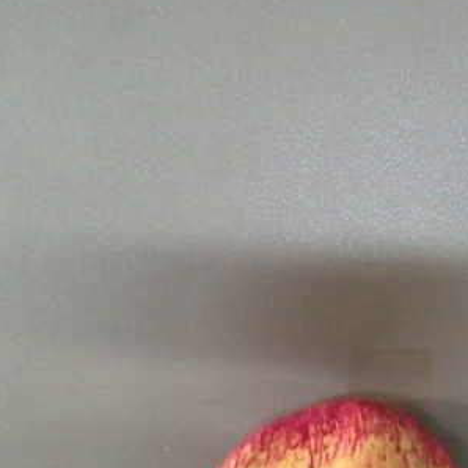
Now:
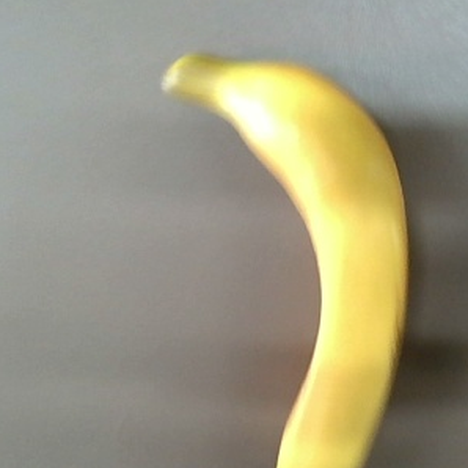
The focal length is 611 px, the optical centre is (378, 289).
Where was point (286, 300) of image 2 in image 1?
out of view
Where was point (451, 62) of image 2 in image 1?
[106, 186]
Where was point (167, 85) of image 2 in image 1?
out of view
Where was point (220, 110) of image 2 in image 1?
out of view
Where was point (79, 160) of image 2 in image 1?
out of view
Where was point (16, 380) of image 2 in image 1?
out of view
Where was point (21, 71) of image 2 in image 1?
out of view
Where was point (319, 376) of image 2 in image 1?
out of view
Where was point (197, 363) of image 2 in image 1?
out of view
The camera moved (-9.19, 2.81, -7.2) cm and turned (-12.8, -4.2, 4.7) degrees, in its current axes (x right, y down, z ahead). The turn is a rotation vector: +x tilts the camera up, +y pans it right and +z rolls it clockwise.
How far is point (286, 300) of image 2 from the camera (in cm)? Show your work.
Match in image 1: out of view, so can't triangulate
Depth by eye ≈ 26.6 cm
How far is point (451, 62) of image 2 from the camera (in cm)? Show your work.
Match in image 1: (106, 186)
Lens distortion: small
Corrected for the turn = (106, 186) rotated by (12.8, 4.2, -4.7) degrees = (130, 66)
Disparity in x = 130 − 451 = -321 px
Pixels from centre = 130 − 378 = -248 px
Depth = (focal length × move right − pixels from centre × move ahead) / disparity = (611 × (-9.19) − (-248) × (-7.2)) / (-321) = (-5615.09 − 1785.6) / (-321) = -7400.69 / (-321) = 23.1 cm
